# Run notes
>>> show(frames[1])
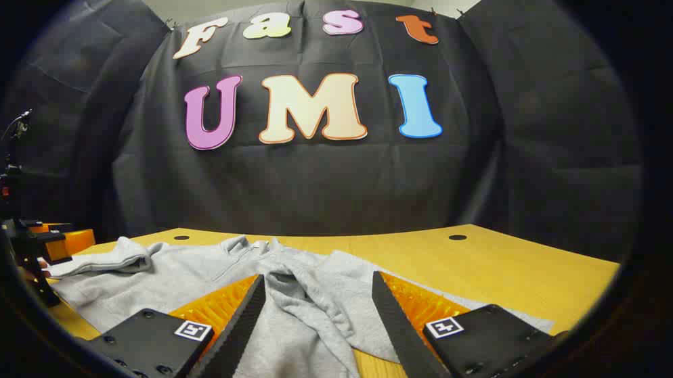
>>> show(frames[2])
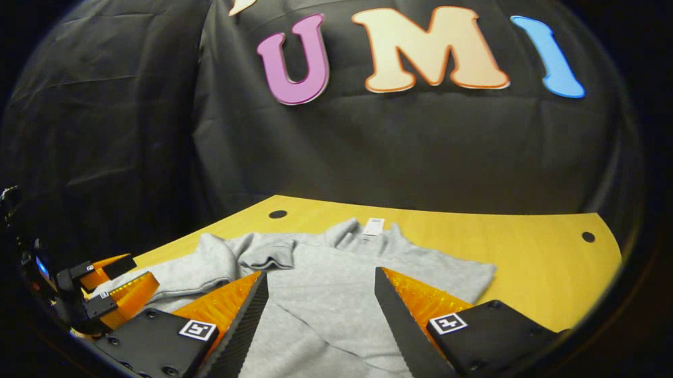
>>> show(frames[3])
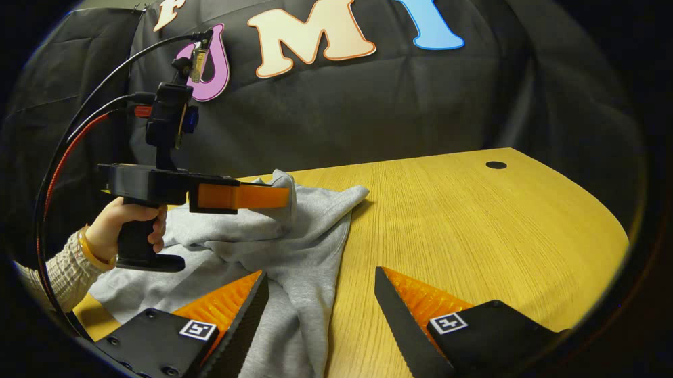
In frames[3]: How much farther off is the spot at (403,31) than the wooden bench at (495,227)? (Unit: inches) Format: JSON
{"result_in": 8.3}
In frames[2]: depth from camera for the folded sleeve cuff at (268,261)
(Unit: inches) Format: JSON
{"result_in": 14.1}
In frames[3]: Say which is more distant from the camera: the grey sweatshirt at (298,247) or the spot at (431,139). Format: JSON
{"result": "spot at (431,139)"}
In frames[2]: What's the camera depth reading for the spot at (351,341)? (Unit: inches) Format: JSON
{"result_in": 7.7}
